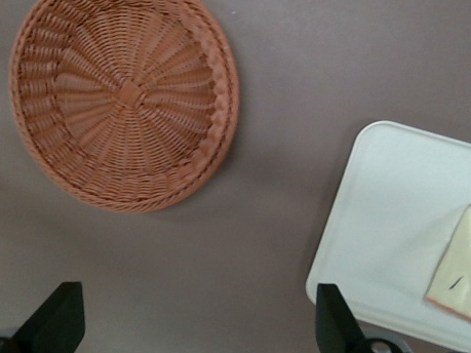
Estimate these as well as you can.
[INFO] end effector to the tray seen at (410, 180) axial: 33.2 cm
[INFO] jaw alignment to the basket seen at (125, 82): 12.3 cm left and 9.3 cm up
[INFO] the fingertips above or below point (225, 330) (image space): above
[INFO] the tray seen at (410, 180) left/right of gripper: right
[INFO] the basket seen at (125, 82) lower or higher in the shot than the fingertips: higher
